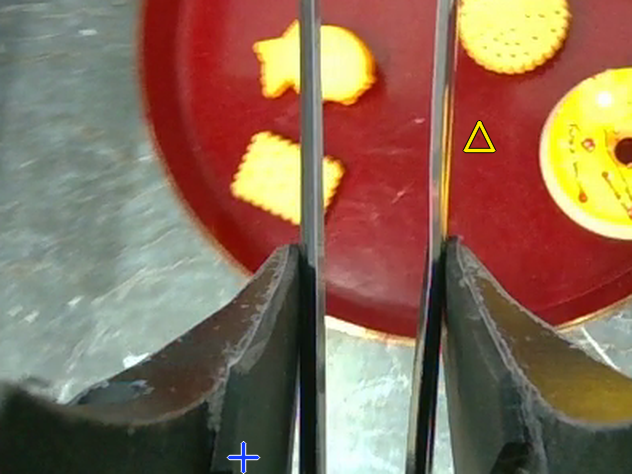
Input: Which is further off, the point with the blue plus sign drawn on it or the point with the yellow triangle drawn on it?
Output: The point with the yellow triangle drawn on it
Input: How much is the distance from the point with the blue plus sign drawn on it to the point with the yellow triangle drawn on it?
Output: 23.9 cm
